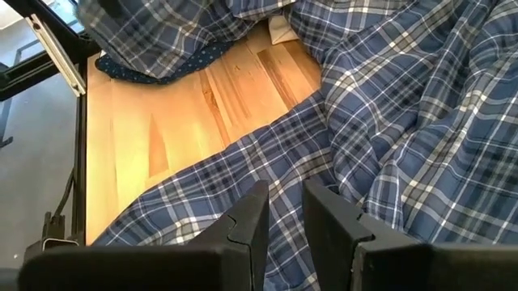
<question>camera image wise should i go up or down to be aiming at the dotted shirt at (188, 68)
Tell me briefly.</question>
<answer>I'd say up.</answer>
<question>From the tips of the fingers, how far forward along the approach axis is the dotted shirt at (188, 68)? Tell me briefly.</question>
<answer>I'd say 0.358 meters.</answer>
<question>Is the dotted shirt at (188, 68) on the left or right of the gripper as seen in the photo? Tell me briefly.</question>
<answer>I'm going with left.</answer>
